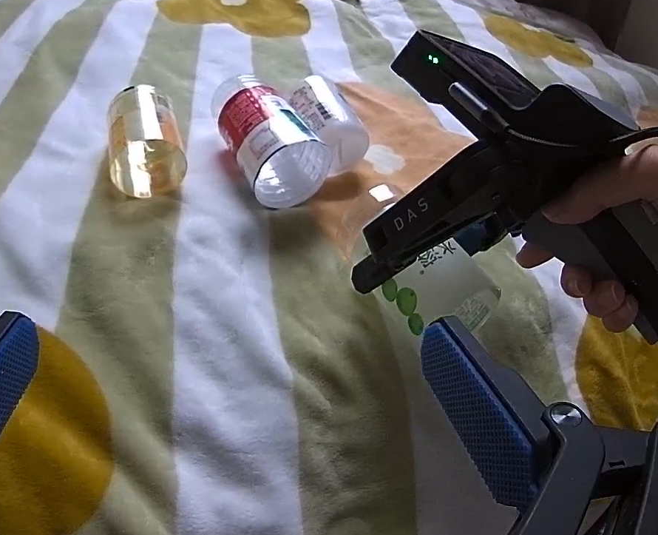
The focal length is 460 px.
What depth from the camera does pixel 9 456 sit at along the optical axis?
172 millimetres

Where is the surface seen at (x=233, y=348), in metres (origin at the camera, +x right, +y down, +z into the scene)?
(-0.053, 0.048, 0.259)

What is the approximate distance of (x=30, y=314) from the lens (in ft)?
0.76

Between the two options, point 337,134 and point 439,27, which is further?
point 439,27

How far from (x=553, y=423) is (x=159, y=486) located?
0.19 m

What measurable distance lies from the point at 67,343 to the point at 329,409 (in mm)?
155

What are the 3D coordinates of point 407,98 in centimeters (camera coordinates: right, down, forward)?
(10.2, -20.2, 52.8)

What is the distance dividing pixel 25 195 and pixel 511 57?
69.8 cm

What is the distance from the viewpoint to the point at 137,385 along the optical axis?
228 millimetres

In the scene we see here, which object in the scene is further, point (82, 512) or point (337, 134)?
point (337, 134)

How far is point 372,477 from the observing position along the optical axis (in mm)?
239

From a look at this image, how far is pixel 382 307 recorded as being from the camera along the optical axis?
0.31m

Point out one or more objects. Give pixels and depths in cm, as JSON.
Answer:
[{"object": "fleece blanket", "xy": [157, 268], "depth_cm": 28.0}]

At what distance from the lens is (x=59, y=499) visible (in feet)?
0.56

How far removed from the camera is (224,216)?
32.7 cm

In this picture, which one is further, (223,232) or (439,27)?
(439,27)

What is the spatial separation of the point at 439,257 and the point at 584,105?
0.426ft

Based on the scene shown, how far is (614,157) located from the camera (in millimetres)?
150
